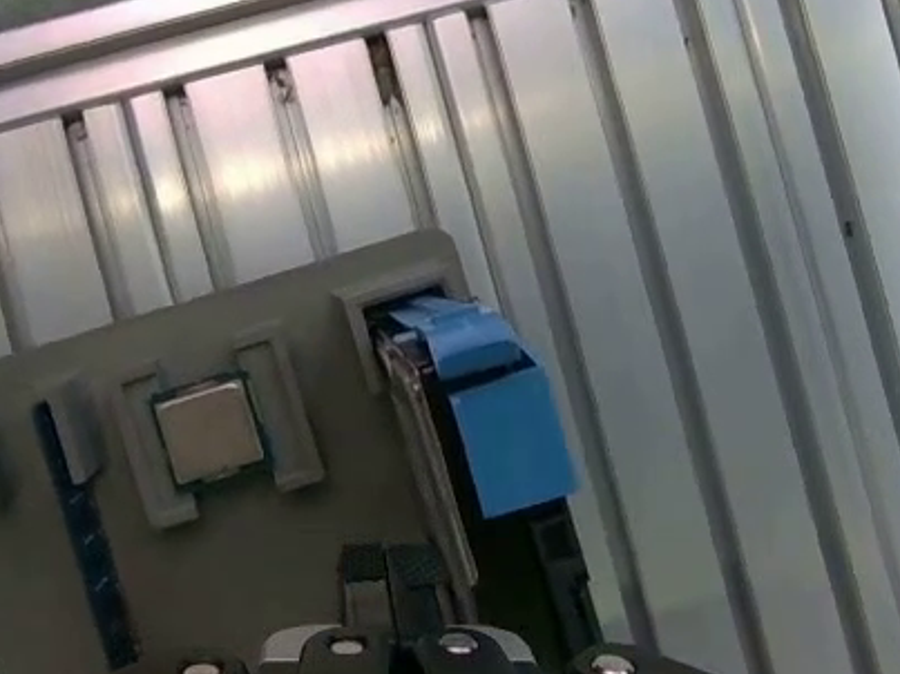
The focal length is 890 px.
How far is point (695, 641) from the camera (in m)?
0.34
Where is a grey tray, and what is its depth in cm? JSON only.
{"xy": [204, 594], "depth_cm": 32.3}
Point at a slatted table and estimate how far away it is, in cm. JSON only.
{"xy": [782, 193], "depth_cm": 34.2}
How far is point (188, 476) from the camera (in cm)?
31.4
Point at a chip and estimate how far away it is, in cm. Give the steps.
Position in the image: (206, 431)
Edges: (196, 386), (222, 478)
Size in pixels = √((222 − 196)² + (478 − 386)²) = 96 px
Actual size ≈ 3.4 cm
Distance from the camera = focal length × actual size ÷ size in pixels = 890 × 3.4 ÷ 96 = 31.5 cm
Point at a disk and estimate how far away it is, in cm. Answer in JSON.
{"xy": [490, 409], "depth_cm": 17.7}
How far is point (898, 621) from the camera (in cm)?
33.7
